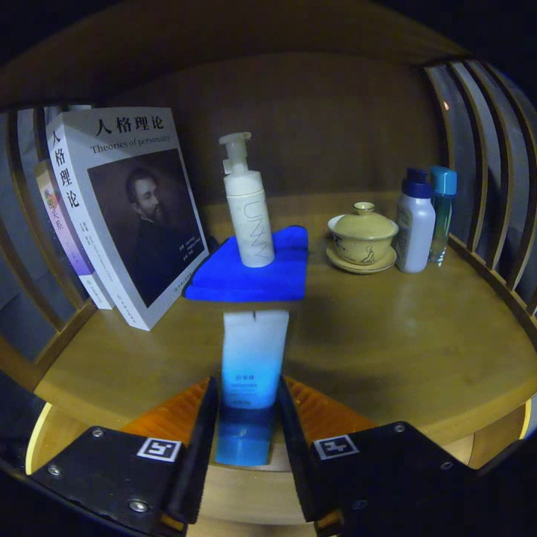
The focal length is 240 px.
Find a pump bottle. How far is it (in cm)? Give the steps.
Position in the image: (249, 209)
Edge pixels: (227, 204), (265, 196)
Apparent size = sqrt((265 - 227)**2 + (204 - 196)**2) = 39 px
Actual size ~ 4.2 cm
Distance from the camera = focal length * actual size / apparent size = 240 * 4.2 / 39 = 25.8 cm
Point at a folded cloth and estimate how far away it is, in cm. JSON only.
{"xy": [274, 280], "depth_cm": 25.7}
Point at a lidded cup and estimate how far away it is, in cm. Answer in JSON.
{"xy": [363, 234], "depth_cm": 23.1}
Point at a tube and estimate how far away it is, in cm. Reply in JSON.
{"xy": [252, 373], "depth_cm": 13.2}
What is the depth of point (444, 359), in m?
0.142
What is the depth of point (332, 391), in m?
0.152
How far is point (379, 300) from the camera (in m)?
0.224
